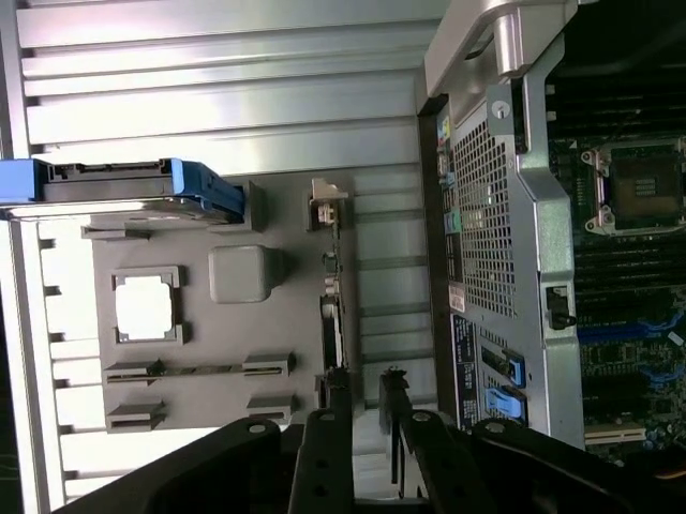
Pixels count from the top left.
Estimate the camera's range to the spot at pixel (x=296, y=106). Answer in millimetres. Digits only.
354
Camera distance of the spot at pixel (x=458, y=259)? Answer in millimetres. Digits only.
313
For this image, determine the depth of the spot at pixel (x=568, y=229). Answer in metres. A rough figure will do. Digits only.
0.19
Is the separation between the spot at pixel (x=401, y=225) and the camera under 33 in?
Yes
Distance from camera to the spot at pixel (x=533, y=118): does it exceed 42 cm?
No
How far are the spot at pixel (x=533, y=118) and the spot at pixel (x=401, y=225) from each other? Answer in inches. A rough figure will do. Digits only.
6
